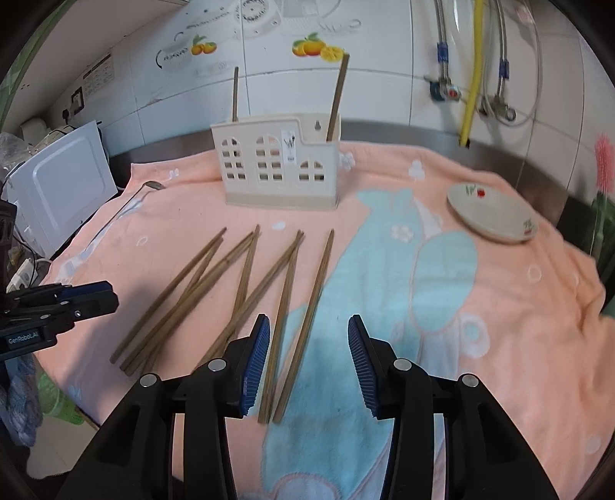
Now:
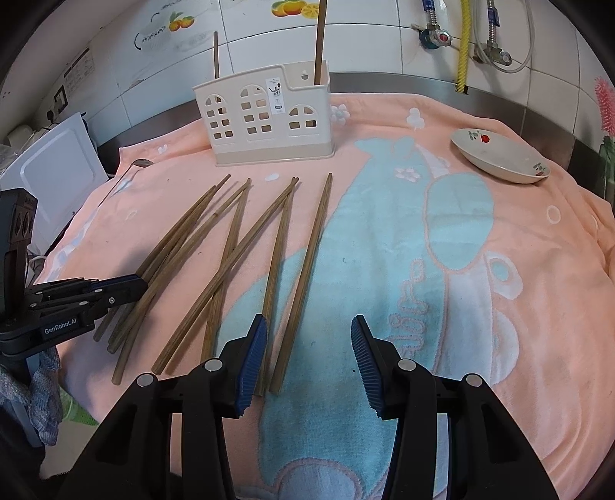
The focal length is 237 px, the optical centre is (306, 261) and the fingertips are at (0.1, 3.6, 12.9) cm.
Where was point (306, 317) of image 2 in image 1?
[304, 364]
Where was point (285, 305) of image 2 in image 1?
[287, 355]
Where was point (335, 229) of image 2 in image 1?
[333, 288]
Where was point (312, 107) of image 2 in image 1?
[322, 163]
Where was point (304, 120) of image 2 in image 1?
[313, 174]
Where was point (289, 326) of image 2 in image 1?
[290, 372]
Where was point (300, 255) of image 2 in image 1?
[302, 310]
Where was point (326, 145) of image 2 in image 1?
[330, 198]
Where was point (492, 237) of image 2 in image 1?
[470, 299]
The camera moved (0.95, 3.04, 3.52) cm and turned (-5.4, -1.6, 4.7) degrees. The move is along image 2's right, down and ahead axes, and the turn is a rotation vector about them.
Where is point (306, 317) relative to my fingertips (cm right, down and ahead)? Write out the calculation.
Same point in image 1: (304, 364)
Lens distortion: too large to triangulate
Depth ≈ 15.3 cm
Right of the camera = (x − centre x) × depth ÷ focal length = (306 − 306) × 15.3 ÷ 237 = 0.0 cm
Down from the camera = (y − centre y) × depth ÷ focal length = (317 − 261) × 15.3 ÷ 237 = 3.6 cm
From the fingertips = (right, down, depth) − fingertips = (0.0, 3.6, 15.3) − (0.1, 3.6, 12.9) = (-0.1, 0.0, 2.4) cm
If I closed now, would that point be between the fingertips? no
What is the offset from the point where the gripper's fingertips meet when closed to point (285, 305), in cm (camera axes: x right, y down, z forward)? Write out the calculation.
Same point in image 1: (287, 355)
Lens distortion: too large to triangulate
Depth ≈ 16.1 cm
Right of the camera = (x − centre x) × depth ÷ focal length = (285 − 306) × 16.1 ÷ 237 = -1.4 cm
Down from the camera = (y − centre y) × depth ÷ focal length = (305 − 261) × 16.1 ÷ 237 = 3.0 cm
From the fingertips = (right, down, depth) − fingertips = (-1.4, 3.0, 16.1) − (0.1, 3.6, 12.9) = (-1.5, -0.6, 3.2) cm
If I closed now, would that point be between the fingertips? no
